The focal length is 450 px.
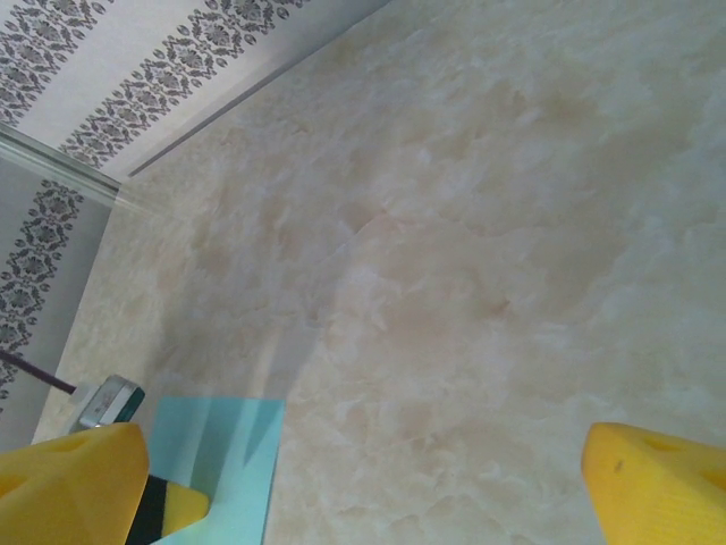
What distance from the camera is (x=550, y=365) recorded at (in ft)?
0.745

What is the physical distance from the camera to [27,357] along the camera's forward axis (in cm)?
71.5

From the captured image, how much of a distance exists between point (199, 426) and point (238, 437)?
2.40 inches

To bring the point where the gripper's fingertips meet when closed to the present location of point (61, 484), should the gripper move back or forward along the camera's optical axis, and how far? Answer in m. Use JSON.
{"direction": "back", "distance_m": 0.024}

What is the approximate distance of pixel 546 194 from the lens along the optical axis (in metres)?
0.263

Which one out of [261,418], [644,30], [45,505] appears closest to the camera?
[45,505]

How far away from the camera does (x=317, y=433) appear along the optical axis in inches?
12.19

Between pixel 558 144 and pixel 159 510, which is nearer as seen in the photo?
pixel 558 144

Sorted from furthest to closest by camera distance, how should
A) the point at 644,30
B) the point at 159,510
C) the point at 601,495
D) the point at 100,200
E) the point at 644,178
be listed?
the point at 100,200 > the point at 159,510 > the point at 644,30 > the point at 644,178 > the point at 601,495

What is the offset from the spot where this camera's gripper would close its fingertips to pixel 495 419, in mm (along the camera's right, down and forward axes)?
(69, 40, 142)

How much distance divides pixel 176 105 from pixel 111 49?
10.3 centimetres

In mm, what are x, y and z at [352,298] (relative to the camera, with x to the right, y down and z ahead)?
(-8, 15, 335)

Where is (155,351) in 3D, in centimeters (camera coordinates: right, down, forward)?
(-23.5, 8.4, 50.4)

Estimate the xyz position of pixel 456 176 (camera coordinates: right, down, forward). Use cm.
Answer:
(6.5, -7.0, 31.1)

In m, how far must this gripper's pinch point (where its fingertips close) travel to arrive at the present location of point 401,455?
0.185

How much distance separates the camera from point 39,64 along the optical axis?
60.8cm

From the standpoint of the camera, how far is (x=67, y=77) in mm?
627

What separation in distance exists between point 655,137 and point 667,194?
0.116ft

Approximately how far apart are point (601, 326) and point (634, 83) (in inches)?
5.66

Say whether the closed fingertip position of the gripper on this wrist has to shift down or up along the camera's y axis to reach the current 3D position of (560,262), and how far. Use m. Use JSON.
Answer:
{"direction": "up", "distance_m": 0.043}

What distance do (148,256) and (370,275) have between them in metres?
0.421

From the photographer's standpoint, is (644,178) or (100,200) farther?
(100,200)

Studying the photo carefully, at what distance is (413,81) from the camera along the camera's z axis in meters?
0.380

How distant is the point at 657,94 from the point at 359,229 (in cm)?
21.0

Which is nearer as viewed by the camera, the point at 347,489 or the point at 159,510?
the point at 347,489

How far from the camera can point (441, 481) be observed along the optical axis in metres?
0.241

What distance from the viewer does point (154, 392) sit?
47.3 centimetres
